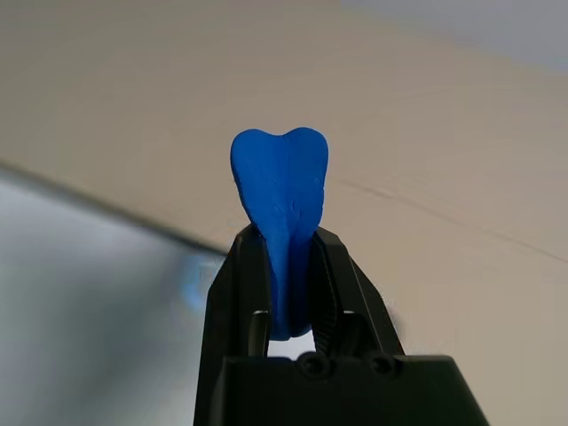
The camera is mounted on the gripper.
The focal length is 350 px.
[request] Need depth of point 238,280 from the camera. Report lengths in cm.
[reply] 9.2 centimetres
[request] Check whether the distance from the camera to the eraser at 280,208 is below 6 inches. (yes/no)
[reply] yes
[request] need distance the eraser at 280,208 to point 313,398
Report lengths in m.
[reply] 0.064 metres
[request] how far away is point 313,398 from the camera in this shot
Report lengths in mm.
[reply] 60 millimetres
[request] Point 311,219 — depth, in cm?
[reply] 11.6 centimetres
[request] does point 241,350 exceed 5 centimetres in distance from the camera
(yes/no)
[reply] yes
